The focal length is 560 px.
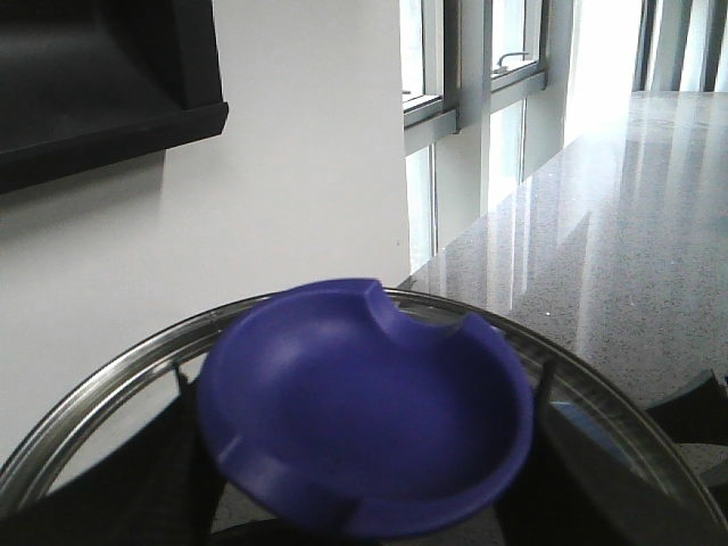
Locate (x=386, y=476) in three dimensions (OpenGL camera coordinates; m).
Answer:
(0.004, -0.038, -0.096)

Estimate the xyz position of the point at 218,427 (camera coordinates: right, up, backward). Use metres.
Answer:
(-0.023, -0.028, -0.090)

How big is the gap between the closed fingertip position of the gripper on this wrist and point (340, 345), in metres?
0.014

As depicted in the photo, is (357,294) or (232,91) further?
(232,91)

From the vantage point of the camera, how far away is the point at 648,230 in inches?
37.27

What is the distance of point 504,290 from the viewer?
0.790m

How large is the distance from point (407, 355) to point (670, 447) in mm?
98

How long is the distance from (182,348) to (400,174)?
0.605m

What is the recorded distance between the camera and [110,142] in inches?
13.34

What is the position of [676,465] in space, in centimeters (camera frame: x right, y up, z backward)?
(8.6, -5.9, -15.6)

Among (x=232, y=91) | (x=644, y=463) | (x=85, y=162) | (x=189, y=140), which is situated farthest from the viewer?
(x=232, y=91)

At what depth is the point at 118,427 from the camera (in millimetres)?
83

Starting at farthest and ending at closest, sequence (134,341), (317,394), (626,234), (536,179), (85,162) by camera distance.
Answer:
(536,179), (626,234), (134,341), (85,162), (317,394)

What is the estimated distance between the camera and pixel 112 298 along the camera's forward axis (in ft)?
1.373

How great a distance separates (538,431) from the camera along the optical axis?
3.94 inches

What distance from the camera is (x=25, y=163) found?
0.299 m

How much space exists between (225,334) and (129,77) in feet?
1.034

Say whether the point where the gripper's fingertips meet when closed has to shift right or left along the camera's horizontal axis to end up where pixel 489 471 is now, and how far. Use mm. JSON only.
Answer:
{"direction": "right", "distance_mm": 21}

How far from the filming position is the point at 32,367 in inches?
14.62

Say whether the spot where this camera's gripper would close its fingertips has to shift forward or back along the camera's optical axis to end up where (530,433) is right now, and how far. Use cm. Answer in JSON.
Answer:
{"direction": "back", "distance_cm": 2.1}

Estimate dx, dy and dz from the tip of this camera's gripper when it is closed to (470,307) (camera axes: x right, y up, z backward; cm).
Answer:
(3.9, 1.2, -8.6)

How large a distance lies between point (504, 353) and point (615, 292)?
0.732m

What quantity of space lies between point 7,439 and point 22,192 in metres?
0.157

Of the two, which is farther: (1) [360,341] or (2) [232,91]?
(2) [232,91]

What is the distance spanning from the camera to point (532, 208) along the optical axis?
1077mm

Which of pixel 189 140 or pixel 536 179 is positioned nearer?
pixel 189 140

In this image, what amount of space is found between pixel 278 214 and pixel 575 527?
50.2 cm
